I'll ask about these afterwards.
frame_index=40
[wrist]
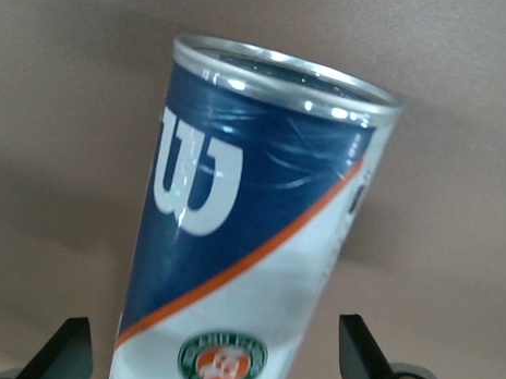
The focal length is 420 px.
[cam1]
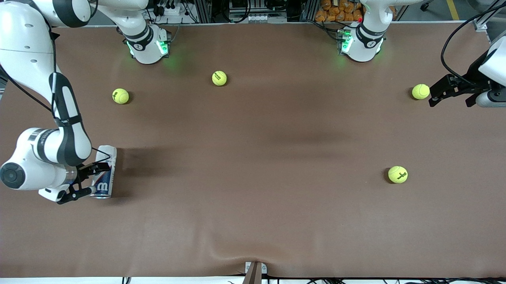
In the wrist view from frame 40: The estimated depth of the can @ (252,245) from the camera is 4.6 in.
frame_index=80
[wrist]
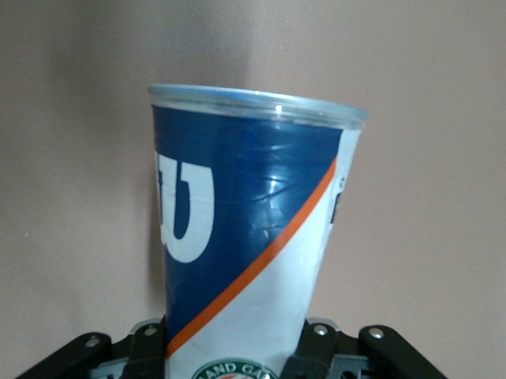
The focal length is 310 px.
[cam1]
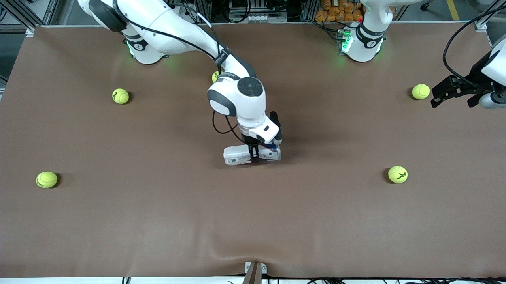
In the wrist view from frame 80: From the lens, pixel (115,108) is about 8.3 in away.
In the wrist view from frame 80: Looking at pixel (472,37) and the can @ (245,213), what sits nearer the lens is the can @ (245,213).
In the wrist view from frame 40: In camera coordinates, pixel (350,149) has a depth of 4.3 in.
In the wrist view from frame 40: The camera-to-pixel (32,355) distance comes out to 9.5 in.
